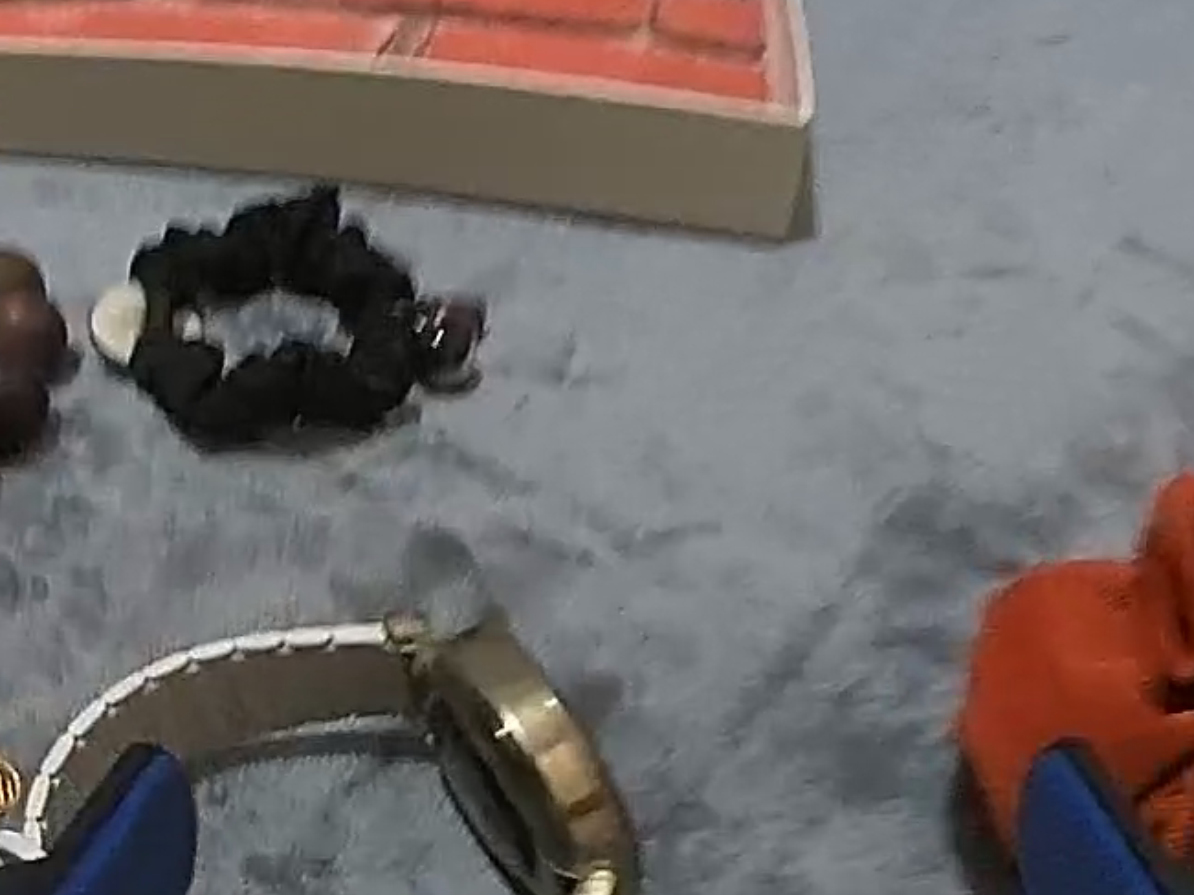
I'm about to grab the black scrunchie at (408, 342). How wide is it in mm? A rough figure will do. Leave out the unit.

59

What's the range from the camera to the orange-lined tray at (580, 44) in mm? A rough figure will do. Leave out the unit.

367

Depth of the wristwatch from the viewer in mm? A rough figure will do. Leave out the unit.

129

